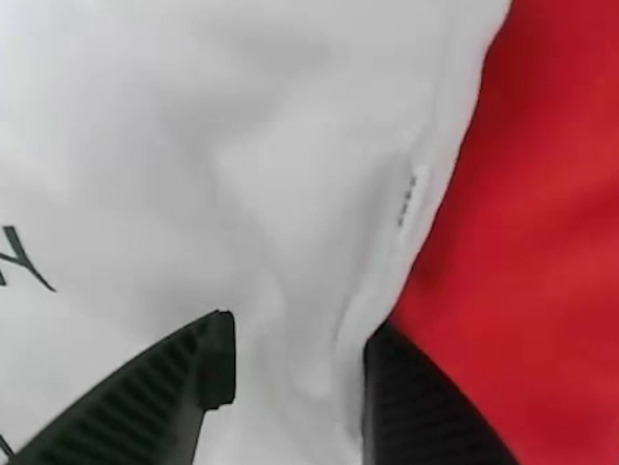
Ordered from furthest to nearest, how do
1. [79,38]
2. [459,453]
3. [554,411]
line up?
[554,411] > [79,38] > [459,453]

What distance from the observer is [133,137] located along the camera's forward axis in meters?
0.135

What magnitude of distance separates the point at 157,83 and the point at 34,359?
0.240 feet

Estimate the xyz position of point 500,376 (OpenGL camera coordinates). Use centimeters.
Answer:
(4.7, -3.6, -15.9)

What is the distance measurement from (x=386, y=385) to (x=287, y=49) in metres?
0.071

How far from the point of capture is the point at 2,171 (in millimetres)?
136

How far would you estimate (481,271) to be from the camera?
0.153 m

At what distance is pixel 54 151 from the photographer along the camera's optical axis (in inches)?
5.34

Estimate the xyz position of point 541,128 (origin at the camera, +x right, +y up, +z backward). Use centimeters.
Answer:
(5.3, 2.4, -14.7)

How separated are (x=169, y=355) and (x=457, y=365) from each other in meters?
0.077

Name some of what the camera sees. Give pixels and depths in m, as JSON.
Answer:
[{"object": "red shirt", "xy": [547, 202], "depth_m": 0.151}]

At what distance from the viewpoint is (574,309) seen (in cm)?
15.7

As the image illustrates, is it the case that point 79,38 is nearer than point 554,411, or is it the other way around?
point 79,38

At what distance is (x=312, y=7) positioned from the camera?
12.9cm

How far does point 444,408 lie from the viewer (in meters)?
0.103

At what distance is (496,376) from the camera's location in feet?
0.521

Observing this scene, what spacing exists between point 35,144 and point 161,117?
3.0 centimetres

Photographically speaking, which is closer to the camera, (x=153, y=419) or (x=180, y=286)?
(x=153, y=419)
